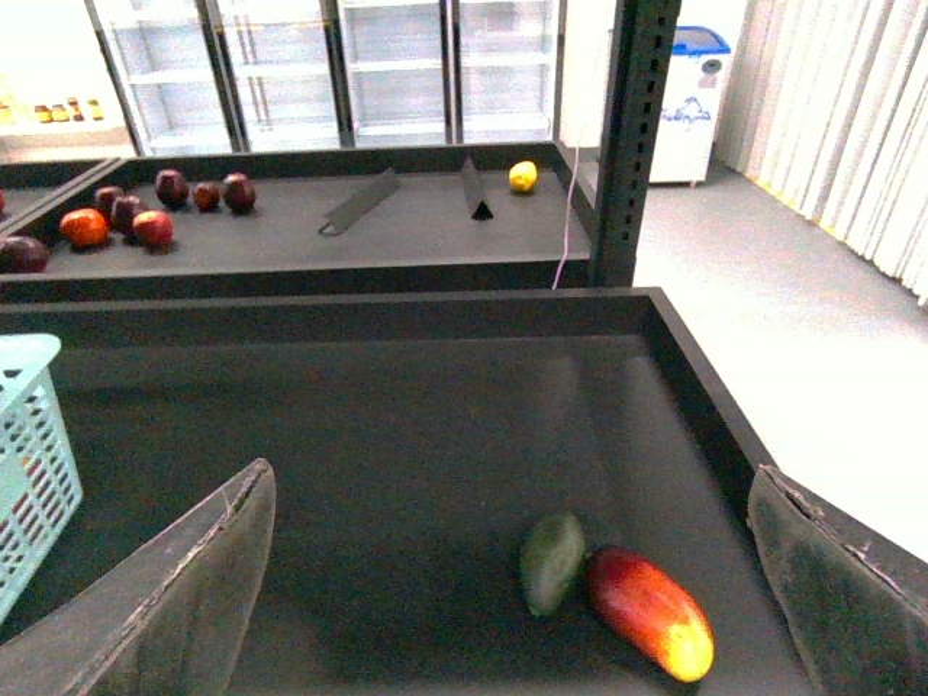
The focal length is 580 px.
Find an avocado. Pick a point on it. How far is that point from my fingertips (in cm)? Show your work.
Where the fingertips would meet: at (509, 484), depth ~ 10.0 cm
Avocado: at (550, 564), depth ~ 50.0 cm
Ahead = object depth - fingertip depth = 50.0 - 10.0 = 40.0 cm
Right of the fingertips ~ 6.7 cm
Down from the fingertips ~ 16.0 cm
Straight-line distance = sqrt(ahead**2 + right**2 + down**2) = sqrt(40.0**2 + 6.7**2 + 16.0**2) = 43.6 cm
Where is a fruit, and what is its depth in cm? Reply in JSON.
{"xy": [648, 612], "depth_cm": 46.0}
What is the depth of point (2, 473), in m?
0.495
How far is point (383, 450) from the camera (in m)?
0.696
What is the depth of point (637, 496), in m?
0.626
